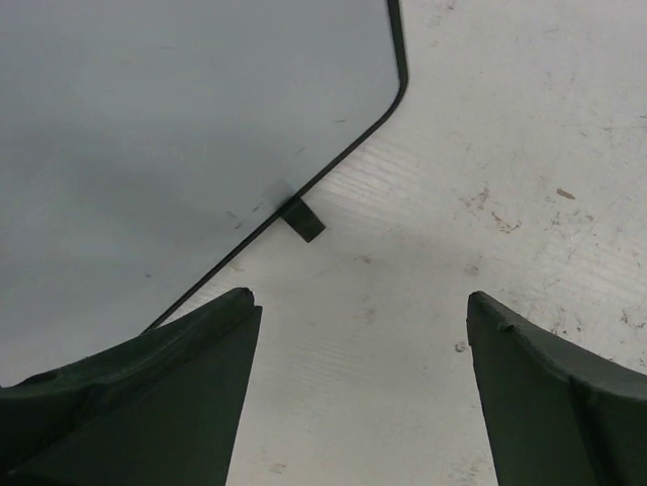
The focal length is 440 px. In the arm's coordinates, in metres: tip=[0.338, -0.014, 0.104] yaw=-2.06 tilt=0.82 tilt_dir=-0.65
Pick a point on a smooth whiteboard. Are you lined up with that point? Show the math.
Smooth whiteboard: at (149, 113)
Going straight down, the gripper lands at: (338, 265)
Gap right in the picture ~ -0.059 m
Gap up in the picture ~ 0.055 m
Picture right, in the arm's axes = (cos(yaw), sin(yaw)) = (cos(-2.06), sin(-2.06)) = (-0.470, -0.883)
Picture up, in the arm's axes = (-sin(yaw), cos(yaw)) = (0.883, -0.470)
Move = gap right * picture right + gap up * picture up = -0.059 * (-0.470, -0.883) + 0.055 * (0.883, -0.470) = (0.076, 0.026) m
New position = tip + move = (0.338, -0.014) + (0.076, 0.026) = (0.414, 0.012) m
Length of the move = sqrt(0.076**2 + 0.026**2) = 0.080 m
Lined up (within 0.02 m)? 0.080 >= 0.02, so no
